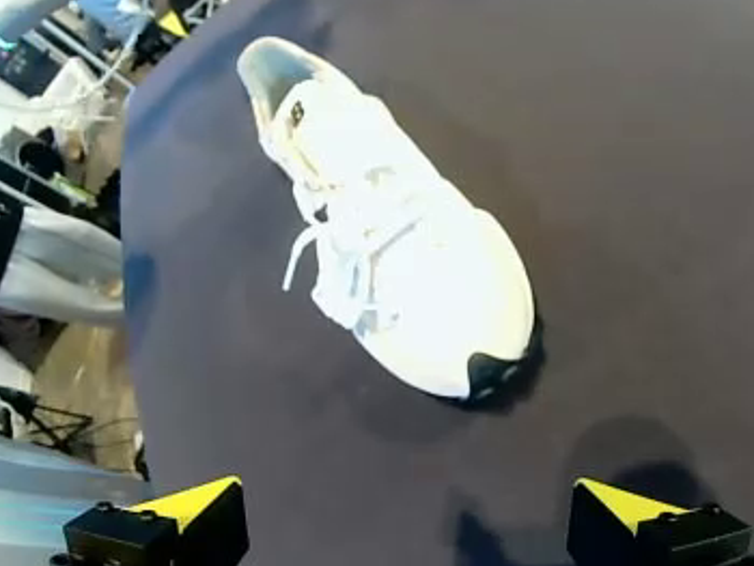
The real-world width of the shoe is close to 8.8 cm.
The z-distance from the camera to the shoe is 22.3 cm.
